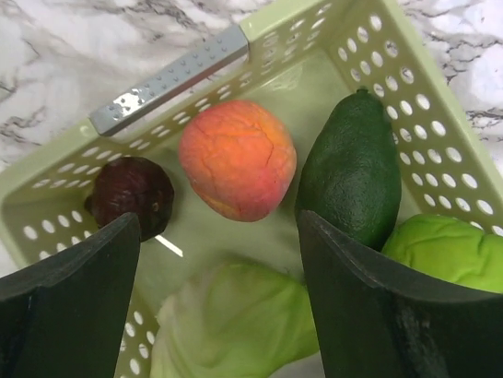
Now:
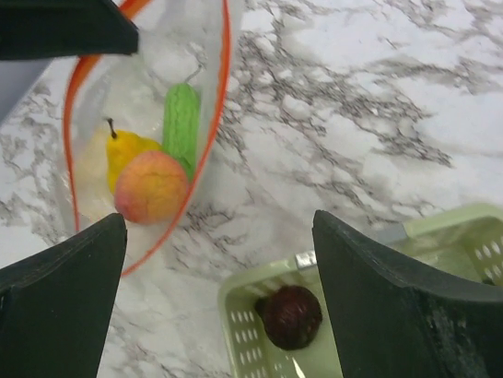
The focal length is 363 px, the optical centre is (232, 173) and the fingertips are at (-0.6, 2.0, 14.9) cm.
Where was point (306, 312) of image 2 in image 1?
[145, 184]
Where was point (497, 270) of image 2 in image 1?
[366, 67]
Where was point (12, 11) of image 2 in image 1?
out of view
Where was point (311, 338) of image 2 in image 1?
[166, 219]
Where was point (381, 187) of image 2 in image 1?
out of view
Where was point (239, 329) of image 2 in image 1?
[52, 243]
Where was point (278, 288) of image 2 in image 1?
[99, 168]
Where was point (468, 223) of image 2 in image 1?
[328, 5]
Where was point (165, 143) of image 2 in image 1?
out of view
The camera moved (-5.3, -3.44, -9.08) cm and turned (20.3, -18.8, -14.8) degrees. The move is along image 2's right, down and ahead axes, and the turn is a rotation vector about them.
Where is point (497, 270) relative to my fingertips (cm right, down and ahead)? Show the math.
Same point in image 1: (366, 67)
Lens distortion: small, but the parallax is too slight for a reliable depth
Estimated depth ≈ 26.3 cm
Right of the camera ≈ 19.5 cm
Down from the camera ≈ 7.1 cm
From the fingertips = (right, down, depth) − fingertips = (19.5, 7.1, 26.3) − (-0.6, 2.0, 14.9) = (20.1, 5.1, 11.4) cm
If I closed now, would that point be between the fingertips? no
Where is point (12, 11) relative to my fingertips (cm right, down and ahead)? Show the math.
Same point in image 1: out of view, so can't triangulate
Estimated depth ≈ 15.7 cm
Right of the camera ≈ -9.7 cm
Down from the camera ≈ -7.1 cm
From the fingertips = (right, down, depth) − fingertips = (-9.7, -7.1, 15.7) − (-0.6, 2.0, 14.9) = (-9.1, -9.1, 0.8) cm
If I closed now, would that point be between the fingertips? no
